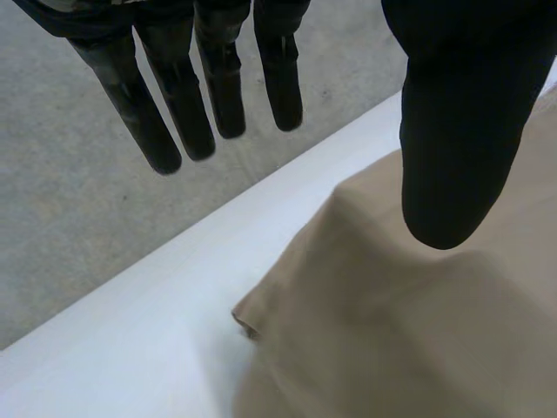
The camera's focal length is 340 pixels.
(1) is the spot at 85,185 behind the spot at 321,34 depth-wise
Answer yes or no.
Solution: No.
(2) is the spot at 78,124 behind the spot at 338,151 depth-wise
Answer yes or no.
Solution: No.
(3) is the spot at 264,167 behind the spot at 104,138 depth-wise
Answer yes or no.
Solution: Yes.
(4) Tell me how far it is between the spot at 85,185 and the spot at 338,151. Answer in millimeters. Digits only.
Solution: 422
